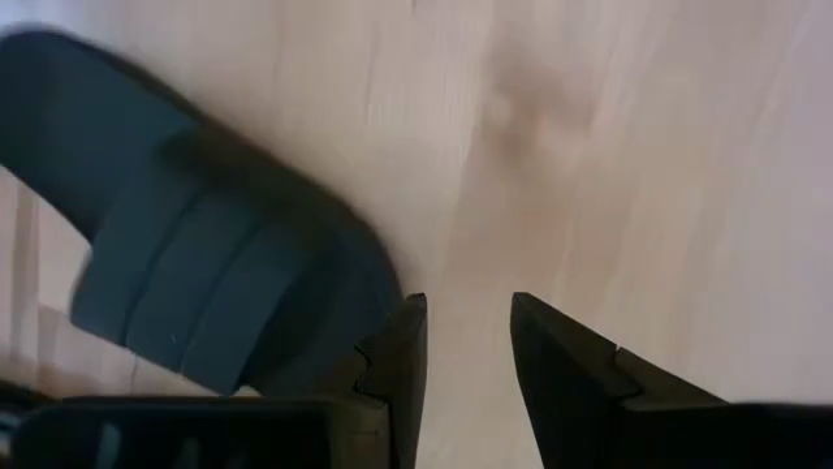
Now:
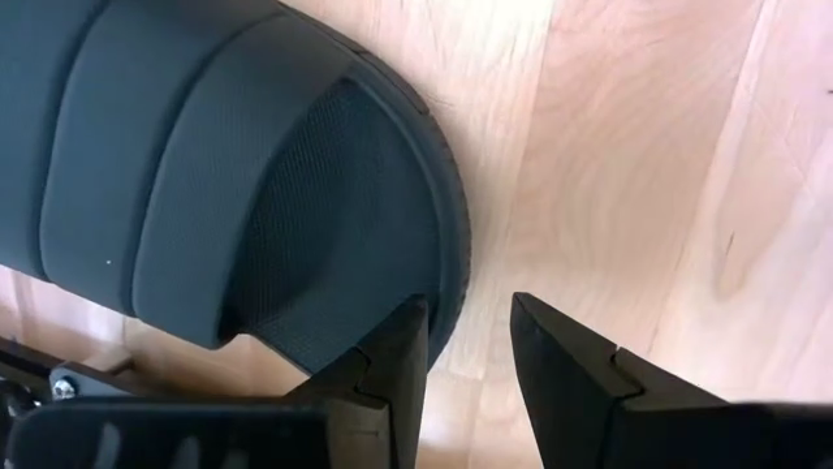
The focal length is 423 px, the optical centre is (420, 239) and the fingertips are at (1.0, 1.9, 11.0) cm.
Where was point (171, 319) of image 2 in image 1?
[206, 375]
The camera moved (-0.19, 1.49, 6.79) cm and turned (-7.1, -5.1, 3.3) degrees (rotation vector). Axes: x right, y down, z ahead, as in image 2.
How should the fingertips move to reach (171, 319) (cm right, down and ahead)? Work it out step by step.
In image 1: (206, 375)
Lens distortion: small
With the camera's turn undone = (206, 375) rotated by (7.1, 5.1, -3.3) degrees = (263, 325)
Disparity in x = 263 − 171 = 92 px
Pixels from centre = 263 − 420 = -157 px
Depth = (focal length × move right − pixels from centre × move ahead) ÷ disparity = (423 × (-0.19) − (-157) × 6.79) ÷ 92 = (-80.37 − (-1066.03)) ÷ 92 = 985.66 ÷ 92 = 10.7 cm
Right of the camera = (x − centre x) × depth ÷ focal length = (171 − 420) × 10.7 ÷ 423 = -6.3 cm
Down from the camera = (y − centre y) × depth ÷ focal length = (319 − 239) × 10.7 ÷ 423 = 2.0 cm
From the fingertips = (right, down, depth) − fingertips = (-6.3, 2.0, 10.7) − (1.0, 1.9, 11.0) = (-7.3, 0.1, -0.3) cm
Between the fingers? no
